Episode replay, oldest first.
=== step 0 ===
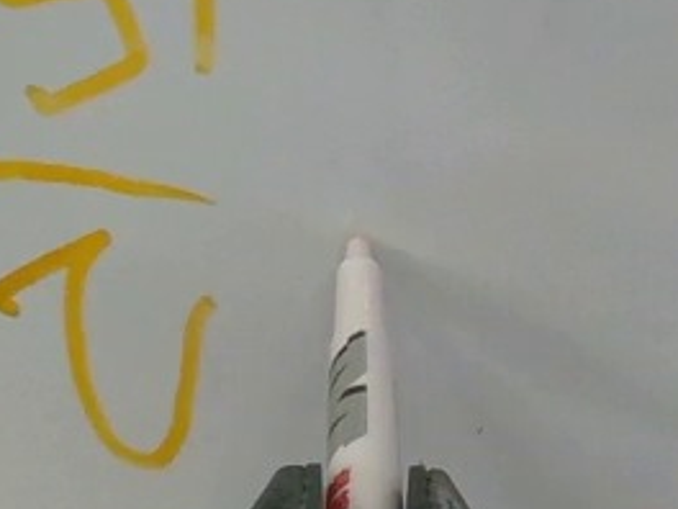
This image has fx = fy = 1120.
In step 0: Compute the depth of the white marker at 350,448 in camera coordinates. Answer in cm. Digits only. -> 14.1
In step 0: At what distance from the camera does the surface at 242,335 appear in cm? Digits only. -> 20.9
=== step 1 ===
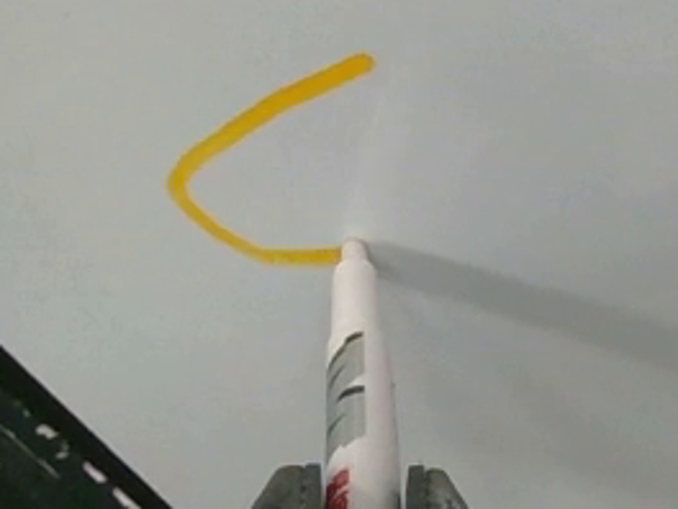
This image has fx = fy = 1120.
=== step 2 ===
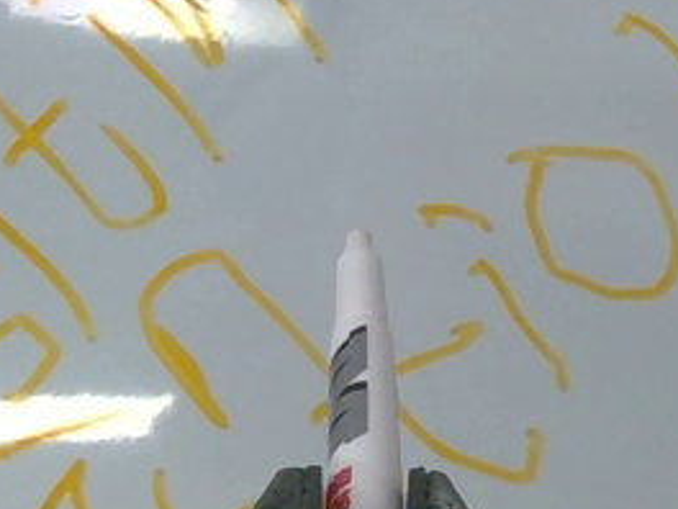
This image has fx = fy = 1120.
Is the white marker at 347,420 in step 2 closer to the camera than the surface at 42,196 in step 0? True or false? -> True
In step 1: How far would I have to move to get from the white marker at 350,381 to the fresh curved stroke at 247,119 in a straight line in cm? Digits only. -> 5.8
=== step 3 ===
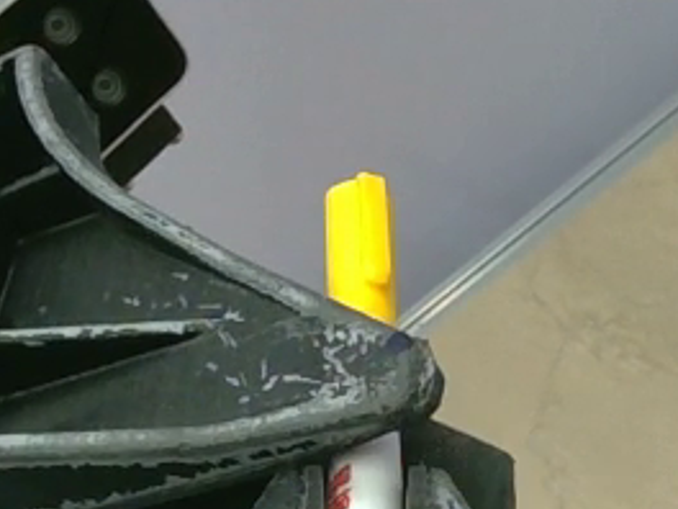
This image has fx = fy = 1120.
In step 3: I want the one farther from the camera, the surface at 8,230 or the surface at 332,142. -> surface at 332,142
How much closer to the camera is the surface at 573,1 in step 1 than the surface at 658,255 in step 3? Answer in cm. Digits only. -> 40.9
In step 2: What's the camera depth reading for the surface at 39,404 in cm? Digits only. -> 31.5
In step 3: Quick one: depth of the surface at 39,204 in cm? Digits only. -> 19.5
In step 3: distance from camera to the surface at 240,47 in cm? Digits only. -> 59.1
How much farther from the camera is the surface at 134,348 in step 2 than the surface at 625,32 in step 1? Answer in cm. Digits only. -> 14.1
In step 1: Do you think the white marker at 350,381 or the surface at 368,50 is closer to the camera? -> white marker at 350,381
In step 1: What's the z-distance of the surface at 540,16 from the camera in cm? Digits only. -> 17.6
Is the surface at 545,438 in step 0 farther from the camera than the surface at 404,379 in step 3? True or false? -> True
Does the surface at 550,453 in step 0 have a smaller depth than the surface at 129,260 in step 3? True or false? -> False
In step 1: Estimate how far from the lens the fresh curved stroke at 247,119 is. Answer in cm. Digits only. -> 19.4
